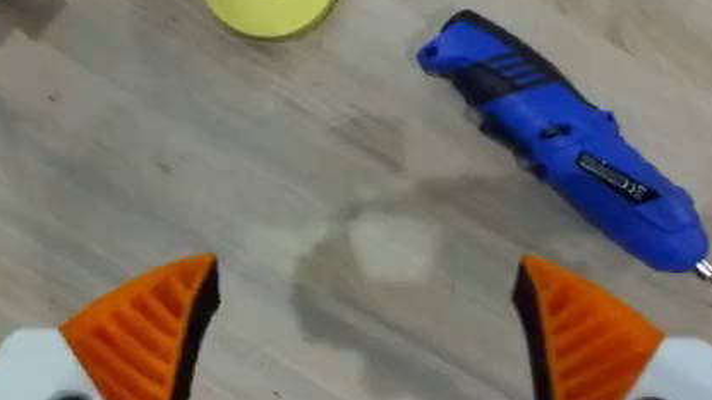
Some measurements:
Point to the chunky blue powered screwdriver. (x=572, y=146)
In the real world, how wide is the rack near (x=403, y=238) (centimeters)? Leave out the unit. not in this picture
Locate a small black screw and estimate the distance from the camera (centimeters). not visible
